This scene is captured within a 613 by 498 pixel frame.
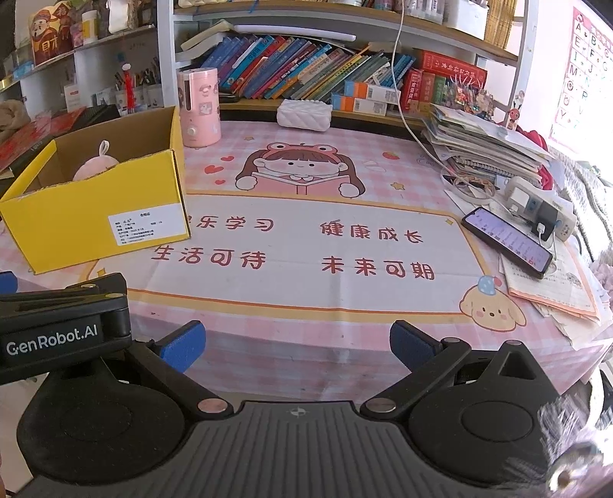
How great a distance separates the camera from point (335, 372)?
0.237m

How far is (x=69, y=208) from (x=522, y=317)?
0.543 m

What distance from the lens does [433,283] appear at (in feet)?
0.993

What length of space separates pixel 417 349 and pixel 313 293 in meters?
0.185

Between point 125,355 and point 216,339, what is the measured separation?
17.6cm

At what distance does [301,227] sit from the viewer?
0.361 metres

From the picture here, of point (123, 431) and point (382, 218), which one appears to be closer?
point (123, 431)

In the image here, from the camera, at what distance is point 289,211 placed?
0.386 meters

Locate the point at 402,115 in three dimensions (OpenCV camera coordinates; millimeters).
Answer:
(277, -368, 652)

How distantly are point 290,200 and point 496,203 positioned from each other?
1.256 ft

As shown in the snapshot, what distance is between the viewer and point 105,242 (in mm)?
286

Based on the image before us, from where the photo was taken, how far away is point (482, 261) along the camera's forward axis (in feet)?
1.103

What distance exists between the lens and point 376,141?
61.9 cm

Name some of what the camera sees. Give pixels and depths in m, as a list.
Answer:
- phone (505, 241): 0.346 m

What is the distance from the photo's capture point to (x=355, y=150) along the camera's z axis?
0.565m

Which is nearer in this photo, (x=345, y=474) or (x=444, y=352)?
(x=345, y=474)

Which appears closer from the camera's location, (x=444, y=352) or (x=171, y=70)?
(x=444, y=352)

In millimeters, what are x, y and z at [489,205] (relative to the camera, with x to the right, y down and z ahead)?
(354, -92, 434)
